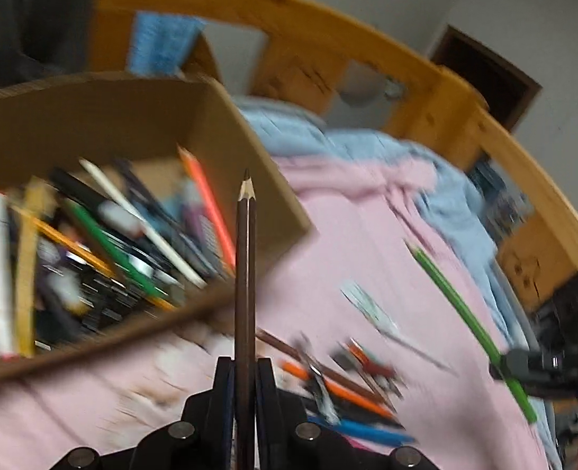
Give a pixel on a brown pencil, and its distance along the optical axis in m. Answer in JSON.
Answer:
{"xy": [244, 295], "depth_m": 0.114}

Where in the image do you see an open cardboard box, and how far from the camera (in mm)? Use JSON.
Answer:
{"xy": [264, 168], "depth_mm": 250}

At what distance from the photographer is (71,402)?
0.159 metres

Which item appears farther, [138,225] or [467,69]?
[467,69]

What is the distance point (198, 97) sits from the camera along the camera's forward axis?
28.3 cm

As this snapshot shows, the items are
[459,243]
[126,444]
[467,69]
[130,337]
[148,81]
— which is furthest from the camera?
[467,69]

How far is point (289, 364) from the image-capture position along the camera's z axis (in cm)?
25.5

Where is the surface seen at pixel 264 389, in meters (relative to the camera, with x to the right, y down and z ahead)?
(-0.007, 0.047, 0.091)

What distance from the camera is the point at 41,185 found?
23.8cm

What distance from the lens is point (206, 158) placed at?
1.008 feet

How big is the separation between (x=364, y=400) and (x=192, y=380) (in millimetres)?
158

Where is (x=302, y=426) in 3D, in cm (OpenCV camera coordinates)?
(0.5, 4.9, 7.4)

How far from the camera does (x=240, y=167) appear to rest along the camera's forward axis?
0.894 feet

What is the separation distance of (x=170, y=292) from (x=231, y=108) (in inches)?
6.45

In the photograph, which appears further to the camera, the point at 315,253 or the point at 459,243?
the point at 459,243

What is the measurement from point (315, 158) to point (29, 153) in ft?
1.060

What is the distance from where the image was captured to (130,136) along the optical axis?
0.275 m

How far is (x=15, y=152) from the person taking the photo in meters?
0.198

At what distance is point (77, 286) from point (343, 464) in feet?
0.675
